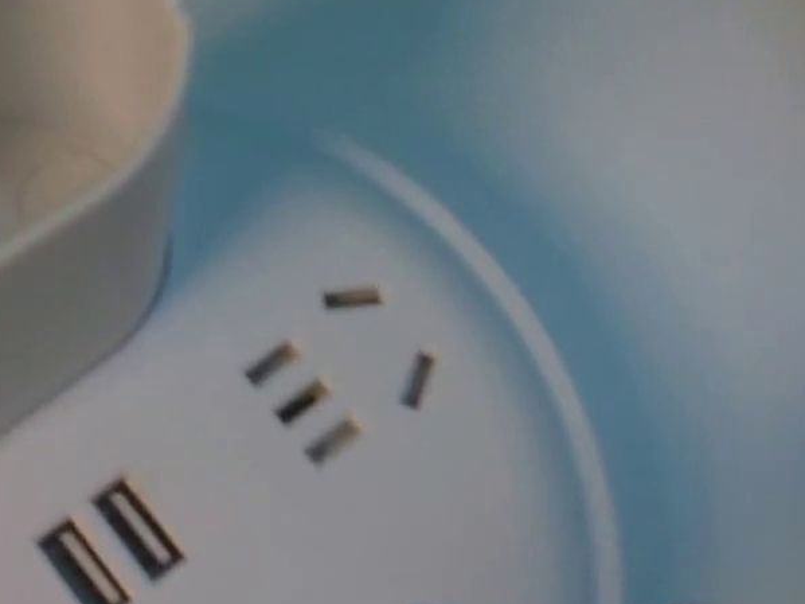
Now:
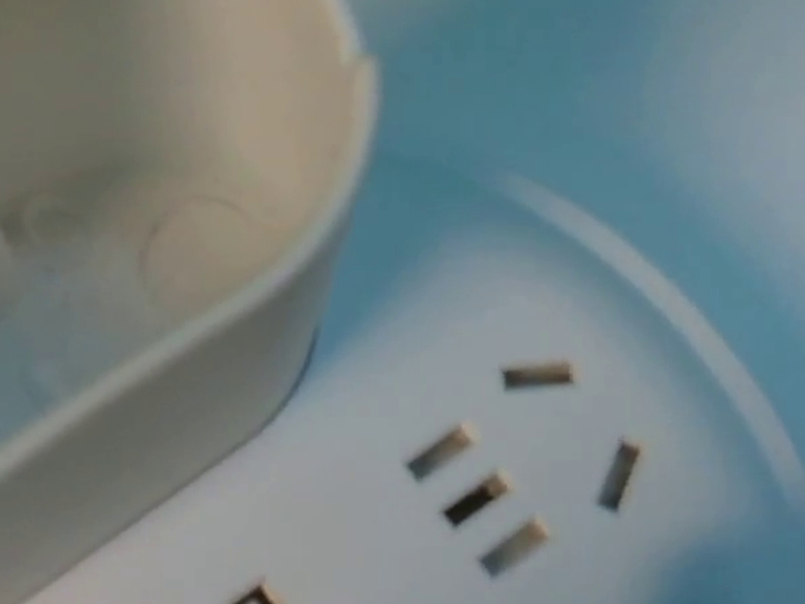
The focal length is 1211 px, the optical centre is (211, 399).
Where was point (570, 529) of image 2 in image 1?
[379, 424]
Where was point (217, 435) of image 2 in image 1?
[83, 340]
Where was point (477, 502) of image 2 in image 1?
[304, 404]
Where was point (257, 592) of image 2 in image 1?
[121, 485]
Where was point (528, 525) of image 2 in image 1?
[346, 421]
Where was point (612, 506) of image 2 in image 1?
[412, 404]
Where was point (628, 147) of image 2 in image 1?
[442, 120]
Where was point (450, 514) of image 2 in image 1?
[282, 414]
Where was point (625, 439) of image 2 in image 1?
[423, 349]
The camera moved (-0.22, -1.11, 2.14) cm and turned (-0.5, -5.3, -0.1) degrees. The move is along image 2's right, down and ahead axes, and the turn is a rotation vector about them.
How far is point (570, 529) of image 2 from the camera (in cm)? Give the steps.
Match in image 1: (379, 424)
Lens distortion: small
With the camera's turn undone = (379, 424) rotated by (0.5, 5.3, 0.1) degrees = (495, 414)
Disparity in y = 414 - 529 = -115 px
Pixels from centre = 414 - 399 = 15 px
Depth = (focal length * move down - pixels from centre * move ahead) / disparity = (1211 * (-1.11) - 15 * 2.14) / (-115) = (-1344.21 - 32.1) / (-115) = -1376.31 / (-115) = 12.0 cm
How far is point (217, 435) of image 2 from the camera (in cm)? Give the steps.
Match in image 1: (83, 340)
Lens distortion: small
With the camera's turn undone = (83, 340) rotated by (0.5, 5.3, 0.1) degrees = (196, 330)
Disparity in y = 330 - 435 = -105 px
Pixels from centre = 330 - 399 = -69 px
Depth = (focal length * move down - pixels from centre * move ahead) / disparity = (1211 * (-1.11) - (-69) * 2.14) / (-105) = (-1344.21 - (-147.66)) / (-105) = -1196.55 / (-105) = 11.4 cm
